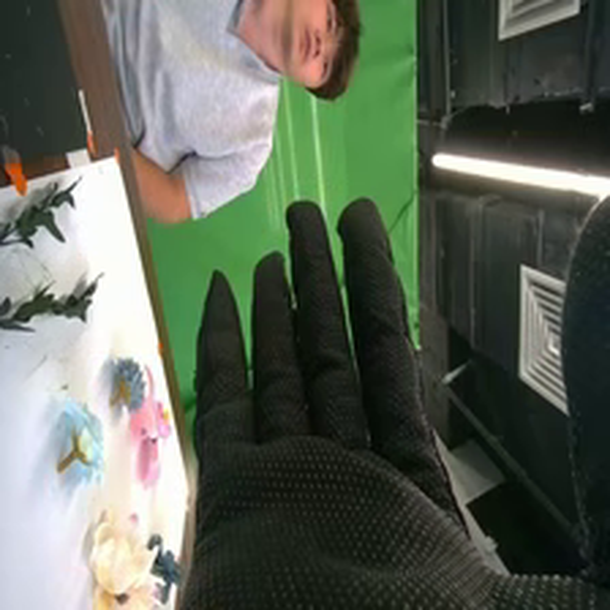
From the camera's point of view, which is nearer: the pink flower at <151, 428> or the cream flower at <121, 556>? In the comparison between the pink flower at <151, 428> and the cream flower at <121, 556>, the closer to the camera is the cream flower.
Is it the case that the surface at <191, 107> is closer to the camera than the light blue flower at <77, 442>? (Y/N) N
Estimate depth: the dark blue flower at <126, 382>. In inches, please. The depth of the dark blue flower at <126, 382> is 10.7 inches.
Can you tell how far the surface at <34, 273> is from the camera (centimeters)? The surface at <34, 273> lies at roughly 19.7 centimeters from the camera.
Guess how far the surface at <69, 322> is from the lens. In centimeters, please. The surface at <69, 322> appears at a camera distance of 22.5 centimeters.
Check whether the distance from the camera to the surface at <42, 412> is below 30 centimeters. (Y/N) Y
